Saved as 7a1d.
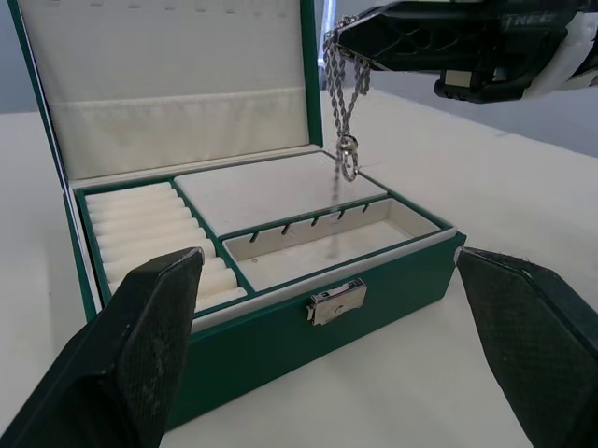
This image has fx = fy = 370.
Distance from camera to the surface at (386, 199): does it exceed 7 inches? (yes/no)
yes

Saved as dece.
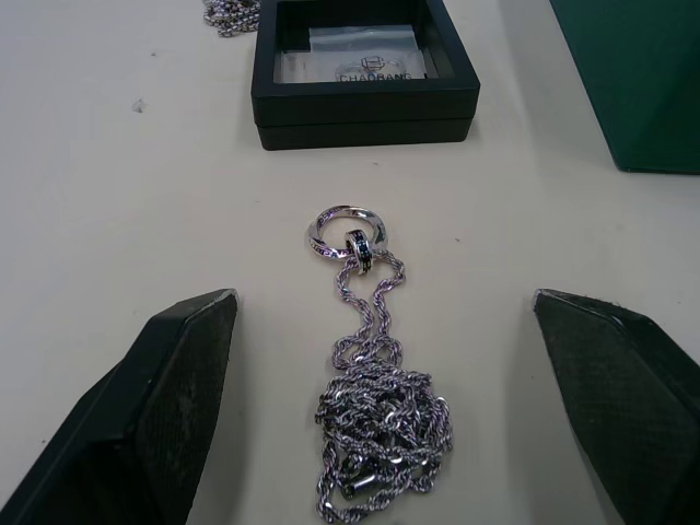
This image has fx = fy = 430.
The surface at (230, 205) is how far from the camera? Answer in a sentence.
It's roughly 4.9 inches from the lens.

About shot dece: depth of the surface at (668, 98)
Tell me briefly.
4.3 inches, roughly.

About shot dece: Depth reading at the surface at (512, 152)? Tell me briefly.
Approximately 5.3 inches.

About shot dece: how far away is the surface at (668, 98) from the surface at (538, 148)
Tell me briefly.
1.4 inches

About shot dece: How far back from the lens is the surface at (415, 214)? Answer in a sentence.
It's 4.8 inches away.

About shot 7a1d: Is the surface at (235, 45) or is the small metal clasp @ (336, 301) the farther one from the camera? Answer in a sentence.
That's the surface at (235, 45).

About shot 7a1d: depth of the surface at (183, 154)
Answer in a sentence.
I'd estimate 12.3 inches.

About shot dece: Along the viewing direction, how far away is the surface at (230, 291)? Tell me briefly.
4.0 inches from the camera.

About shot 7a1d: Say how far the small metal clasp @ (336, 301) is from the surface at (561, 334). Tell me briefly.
Looks like 5.2 inches.

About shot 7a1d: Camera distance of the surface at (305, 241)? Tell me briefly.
Close to 10.0 inches.

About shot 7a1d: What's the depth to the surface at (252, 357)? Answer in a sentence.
I'd estimate 7.2 inches.

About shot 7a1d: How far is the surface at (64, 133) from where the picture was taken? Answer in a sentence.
I'd estimate 10.4 inches.

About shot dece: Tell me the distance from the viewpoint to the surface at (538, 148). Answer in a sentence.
I'd say 5.4 inches.

